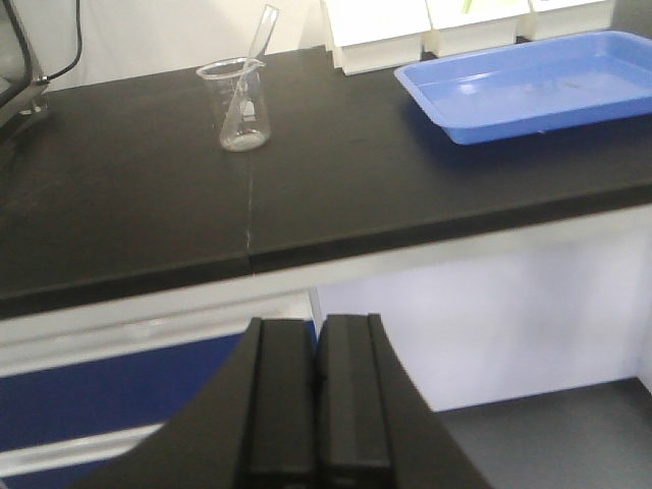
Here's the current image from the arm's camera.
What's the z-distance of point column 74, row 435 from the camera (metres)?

0.546 metres

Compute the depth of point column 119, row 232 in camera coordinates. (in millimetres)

493 millimetres

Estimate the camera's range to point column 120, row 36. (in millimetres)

1035 millimetres

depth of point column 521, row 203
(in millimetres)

436 millimetres

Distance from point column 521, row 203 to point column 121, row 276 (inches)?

13.8 inches

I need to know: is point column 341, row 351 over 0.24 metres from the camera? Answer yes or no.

no

